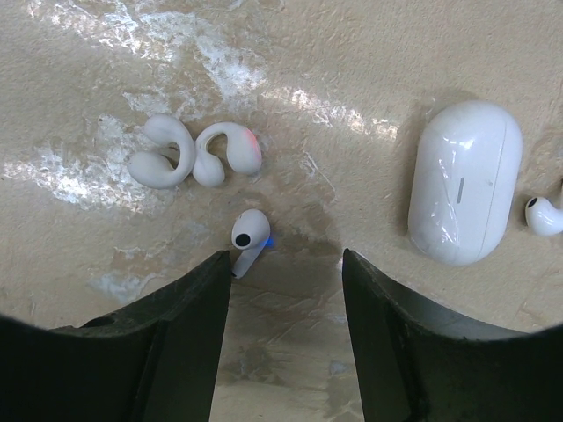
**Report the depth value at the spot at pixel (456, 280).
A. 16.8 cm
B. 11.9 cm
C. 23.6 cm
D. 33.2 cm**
A. 16.8 cm

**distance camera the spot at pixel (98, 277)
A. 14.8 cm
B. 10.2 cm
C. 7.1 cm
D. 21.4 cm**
A. 14.8 cm

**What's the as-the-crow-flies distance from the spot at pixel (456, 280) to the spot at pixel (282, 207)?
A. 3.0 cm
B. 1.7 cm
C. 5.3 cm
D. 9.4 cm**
D. 9.4 cm

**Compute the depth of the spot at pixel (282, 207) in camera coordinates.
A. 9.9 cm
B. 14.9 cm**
B. 14.9 cm

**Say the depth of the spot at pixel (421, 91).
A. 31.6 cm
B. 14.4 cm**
B. 14.4 cm

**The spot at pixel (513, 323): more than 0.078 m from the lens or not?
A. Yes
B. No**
A. Yes

